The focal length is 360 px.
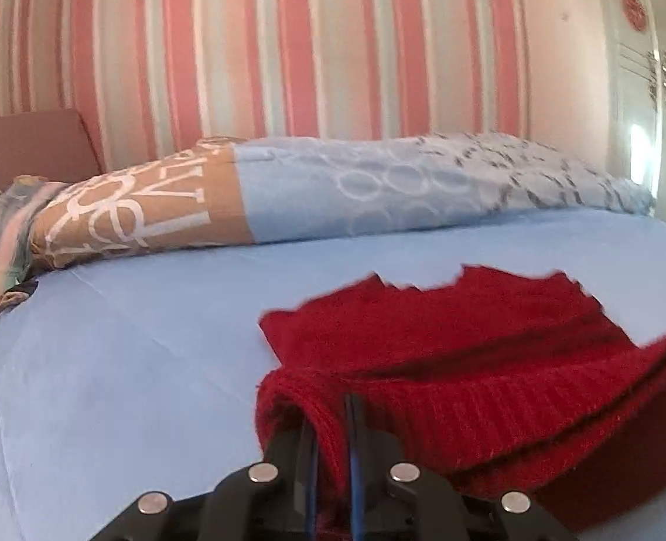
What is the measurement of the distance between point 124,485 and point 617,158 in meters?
1.761

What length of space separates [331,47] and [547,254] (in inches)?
53.04

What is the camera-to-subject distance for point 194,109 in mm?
1459

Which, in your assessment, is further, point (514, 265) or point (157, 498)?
point (514, 265)

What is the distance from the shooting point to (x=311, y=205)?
697 millimetres

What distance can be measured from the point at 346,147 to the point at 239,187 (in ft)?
1.074

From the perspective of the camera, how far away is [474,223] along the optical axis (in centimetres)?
74.8

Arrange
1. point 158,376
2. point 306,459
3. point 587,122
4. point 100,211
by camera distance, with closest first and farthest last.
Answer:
point 306,459 → point 158,376 → point 100,211 → point 587,122

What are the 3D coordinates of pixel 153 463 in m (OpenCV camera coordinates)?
(-0.149, 0.154, 0.238)

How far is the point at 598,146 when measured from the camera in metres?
1.150

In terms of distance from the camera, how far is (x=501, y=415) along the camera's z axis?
109 millimetres

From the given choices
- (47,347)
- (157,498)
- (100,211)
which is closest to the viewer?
(157,498)

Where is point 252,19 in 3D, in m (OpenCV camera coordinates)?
(-0.354, -1.151, 1.323)

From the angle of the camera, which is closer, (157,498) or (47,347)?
(157,498)

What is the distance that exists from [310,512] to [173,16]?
1872 millimetres

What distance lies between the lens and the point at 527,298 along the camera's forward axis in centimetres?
40.7

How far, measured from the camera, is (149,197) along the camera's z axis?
0.678 metres

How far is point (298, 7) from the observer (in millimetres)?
1325

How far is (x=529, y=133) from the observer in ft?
5.375

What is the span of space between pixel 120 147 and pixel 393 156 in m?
1.372

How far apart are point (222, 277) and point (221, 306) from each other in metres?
0.101

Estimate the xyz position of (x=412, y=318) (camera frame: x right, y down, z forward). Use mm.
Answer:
(86, 51, 384)

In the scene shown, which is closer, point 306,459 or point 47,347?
point 306,459
